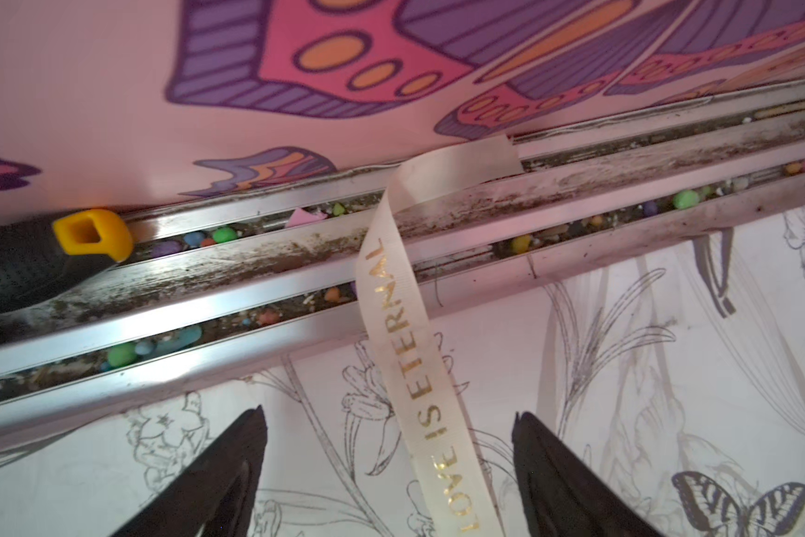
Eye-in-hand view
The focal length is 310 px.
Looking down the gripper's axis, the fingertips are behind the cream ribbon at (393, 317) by 4 cm.
